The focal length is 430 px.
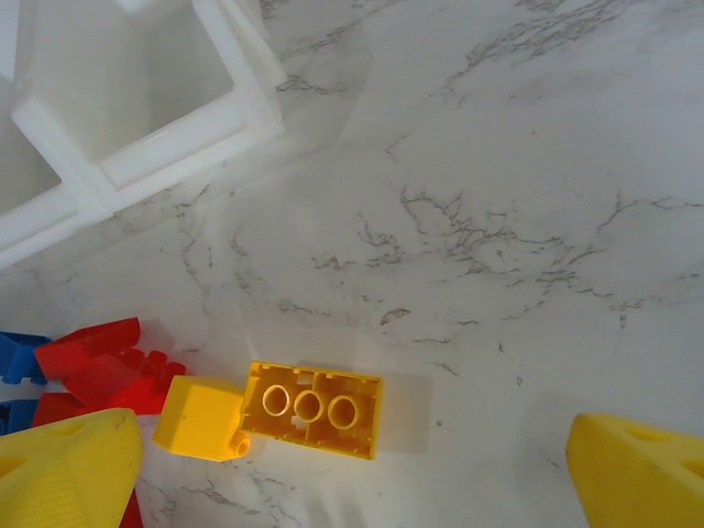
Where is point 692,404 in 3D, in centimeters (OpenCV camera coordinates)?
(11.9, 4.8, 15.0)

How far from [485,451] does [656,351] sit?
0.074 metres

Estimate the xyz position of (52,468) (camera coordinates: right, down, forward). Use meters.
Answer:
(-0.048, 0.032, 0.068)

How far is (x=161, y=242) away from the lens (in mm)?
272

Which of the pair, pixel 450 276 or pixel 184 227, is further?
pixel 184 227

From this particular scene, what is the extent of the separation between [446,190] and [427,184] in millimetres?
10

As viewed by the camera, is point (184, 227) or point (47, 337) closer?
point (184, 227)

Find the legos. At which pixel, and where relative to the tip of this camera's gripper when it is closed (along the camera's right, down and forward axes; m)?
[314,409], offset (-0.017, 0.025, 0.092)

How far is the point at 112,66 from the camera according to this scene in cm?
29.4

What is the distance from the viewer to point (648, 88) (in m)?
0.182

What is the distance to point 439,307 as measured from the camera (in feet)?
0.633

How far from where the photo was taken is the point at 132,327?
24.4 centimetres

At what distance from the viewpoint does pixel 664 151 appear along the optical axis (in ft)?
0.569

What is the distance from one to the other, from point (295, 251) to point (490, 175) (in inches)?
4.12

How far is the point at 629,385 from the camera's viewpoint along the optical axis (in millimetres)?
158

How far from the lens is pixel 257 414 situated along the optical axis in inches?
7.52

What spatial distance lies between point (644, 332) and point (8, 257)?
1.224 ft

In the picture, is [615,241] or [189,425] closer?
[615,241]
